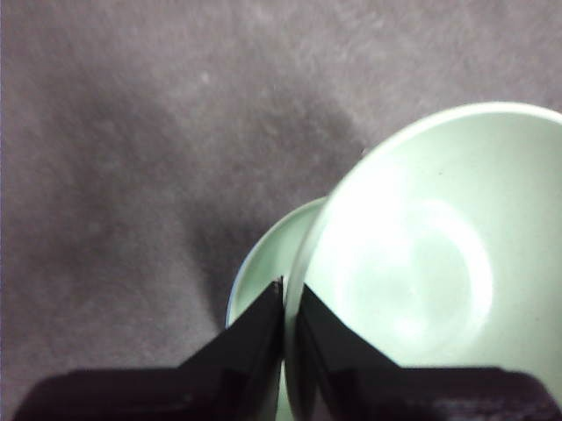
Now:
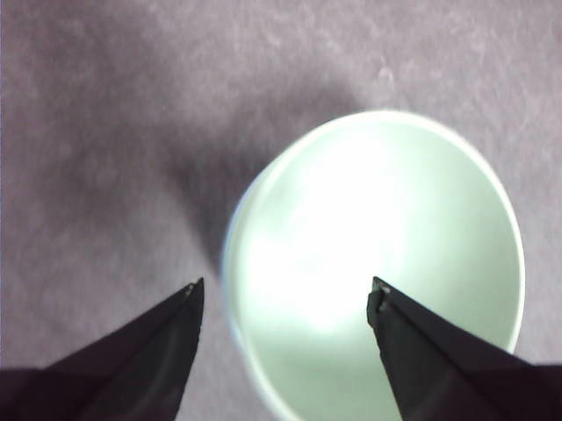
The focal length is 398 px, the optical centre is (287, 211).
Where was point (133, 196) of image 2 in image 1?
[151, 265]
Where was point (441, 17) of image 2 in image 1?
[414, 105]
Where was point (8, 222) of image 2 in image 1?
[41, 292]
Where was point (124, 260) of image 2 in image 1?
[140, 325]
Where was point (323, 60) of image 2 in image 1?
[314, 145]
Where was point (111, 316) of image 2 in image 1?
hidden
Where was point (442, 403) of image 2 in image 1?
on the gripper
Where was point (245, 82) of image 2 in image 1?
[248, 165]
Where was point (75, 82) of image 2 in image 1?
[105, 171]
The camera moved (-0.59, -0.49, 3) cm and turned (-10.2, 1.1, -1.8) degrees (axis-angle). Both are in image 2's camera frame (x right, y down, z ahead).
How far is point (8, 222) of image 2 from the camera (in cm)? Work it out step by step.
In image 1: (41, 292)
Lens distortion: small
With the camera's turn undone = (41, 292) rotated by (10.2, -1.1, 1.8) degrees = (34, 213)
Disparity in x = 34 - 8 = 26 px
Pixels from centre = 34 - 287 = -253 px
Depth = (focal length * move right - pixels from centre * move ahead) / disparity = (398 * (-0.59) - (-253) * 3) / 26 = (-234.82 - (-759)) / 26 = 524.18 / 26 = 20.2 cm
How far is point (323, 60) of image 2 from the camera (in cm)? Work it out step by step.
In image 1: (314, 145)
Lens distortion: small
With the camera's turn undone = (314, 145) rotated by (10.2, -1.1, 1.8) degrees = (311, 70)
Disparity in x = 311 - 323 = -12 px
Pixels from centre = 311 - 287 = 24 px
Depth = (focal length * move right - pixels from centre * move ahead) / disparity = (398 * (-0.59) - 24 * 3) / (-12) = (-234.82 - 72) / (-12) = -306.82 / (-12) = 25.6 cm
